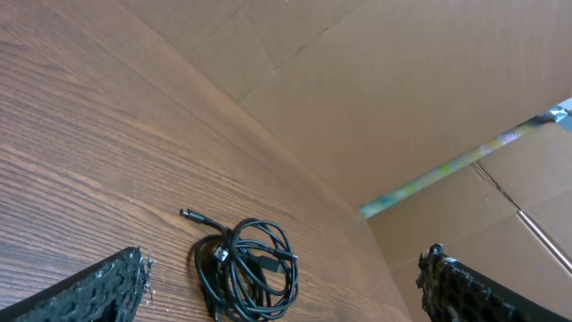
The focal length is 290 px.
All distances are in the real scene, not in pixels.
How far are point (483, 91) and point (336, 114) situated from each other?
1.404ft

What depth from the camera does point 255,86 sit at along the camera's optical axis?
65.4 cm

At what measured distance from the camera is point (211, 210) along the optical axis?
14.82 inches

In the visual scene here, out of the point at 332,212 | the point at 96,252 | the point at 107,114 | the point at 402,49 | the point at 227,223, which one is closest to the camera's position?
the point at 96,252

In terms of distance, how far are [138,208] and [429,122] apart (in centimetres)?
82.3

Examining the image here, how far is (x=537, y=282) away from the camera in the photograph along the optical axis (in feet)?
2.534

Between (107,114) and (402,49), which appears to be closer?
(107,114)

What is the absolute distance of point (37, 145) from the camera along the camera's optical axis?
234mm

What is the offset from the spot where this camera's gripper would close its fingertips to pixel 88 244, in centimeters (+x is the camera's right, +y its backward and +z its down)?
(-15.5, -13.1, 3.2)

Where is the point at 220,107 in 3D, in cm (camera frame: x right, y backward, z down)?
(-13.1, -57.3, -10.6)

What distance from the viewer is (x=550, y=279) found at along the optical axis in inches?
29.92

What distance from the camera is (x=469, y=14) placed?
63.5cm

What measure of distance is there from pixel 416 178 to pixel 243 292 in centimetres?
92.8

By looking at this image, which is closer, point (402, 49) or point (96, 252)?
point (96, 252)

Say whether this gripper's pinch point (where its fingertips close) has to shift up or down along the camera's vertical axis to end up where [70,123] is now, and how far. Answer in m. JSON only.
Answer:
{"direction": "up", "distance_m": 0.069}

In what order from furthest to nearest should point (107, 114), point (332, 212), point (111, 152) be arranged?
point (332, 212) → point (107, 114) → point (111, 152)

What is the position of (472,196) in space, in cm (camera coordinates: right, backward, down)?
(62.4, -97.0, 11.7)

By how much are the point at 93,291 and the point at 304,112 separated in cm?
68.9

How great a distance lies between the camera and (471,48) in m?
0.699

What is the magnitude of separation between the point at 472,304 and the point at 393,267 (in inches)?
41.16

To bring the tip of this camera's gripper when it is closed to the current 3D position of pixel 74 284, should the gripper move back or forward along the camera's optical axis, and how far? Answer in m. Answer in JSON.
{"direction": "back", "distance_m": 0.028}

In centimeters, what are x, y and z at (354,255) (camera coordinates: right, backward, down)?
(17.9, -77.1, 24.9)

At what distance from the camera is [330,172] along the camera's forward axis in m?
0.928

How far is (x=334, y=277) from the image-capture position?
1.915 ft

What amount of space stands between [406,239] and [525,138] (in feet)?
1.700

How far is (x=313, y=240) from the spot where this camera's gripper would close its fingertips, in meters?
0.522

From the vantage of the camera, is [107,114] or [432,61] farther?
[432,61]
